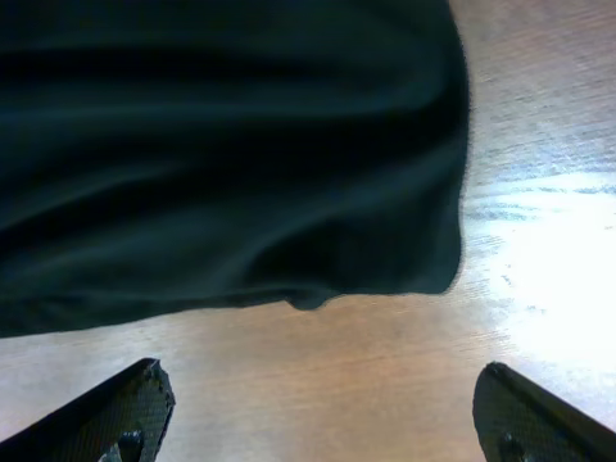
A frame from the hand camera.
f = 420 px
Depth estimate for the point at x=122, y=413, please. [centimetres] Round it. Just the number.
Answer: 8
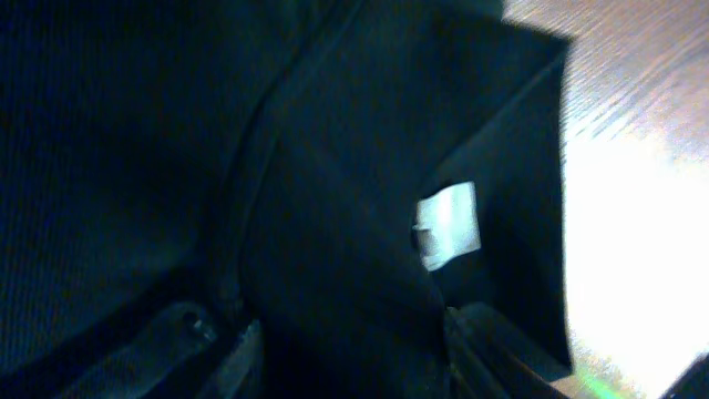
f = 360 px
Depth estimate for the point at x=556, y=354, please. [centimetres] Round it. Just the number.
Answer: 14
